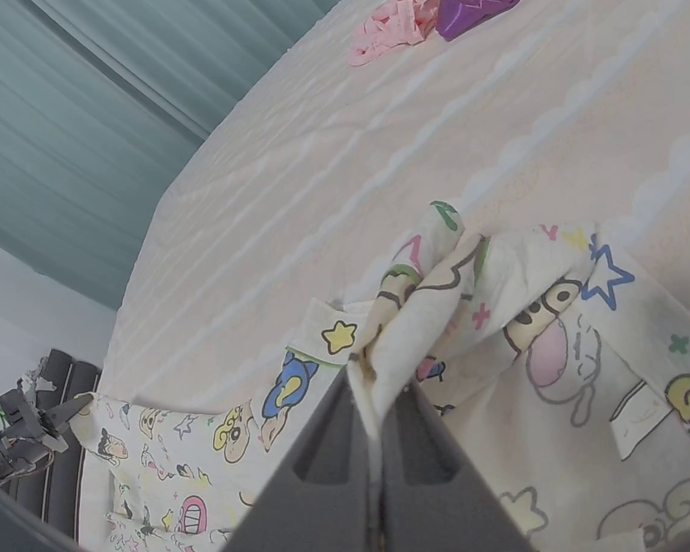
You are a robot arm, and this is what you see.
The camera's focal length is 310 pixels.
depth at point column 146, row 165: 146 centimetres
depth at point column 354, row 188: 26 centimetres
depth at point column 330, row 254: 24 centimetres
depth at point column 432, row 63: 25 centimetres
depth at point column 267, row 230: 34 centimetres
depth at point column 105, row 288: 202 centimetres
